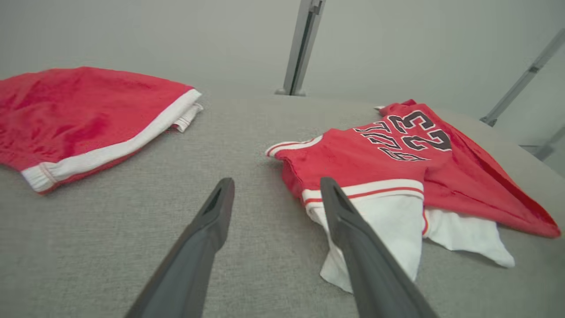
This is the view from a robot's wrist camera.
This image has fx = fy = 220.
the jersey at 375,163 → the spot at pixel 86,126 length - 30.6 cm
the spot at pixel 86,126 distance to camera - 22.1 cm
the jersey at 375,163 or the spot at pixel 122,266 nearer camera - The spot at pixel 122,266
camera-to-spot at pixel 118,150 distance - 21.1 cm
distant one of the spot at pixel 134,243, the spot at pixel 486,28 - The spot at pixel 486,28
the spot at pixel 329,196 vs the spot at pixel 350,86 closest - The spot at pixel 329,196
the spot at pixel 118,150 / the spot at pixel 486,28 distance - 110.5 cm
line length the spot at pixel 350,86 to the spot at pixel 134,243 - 79.0 cm
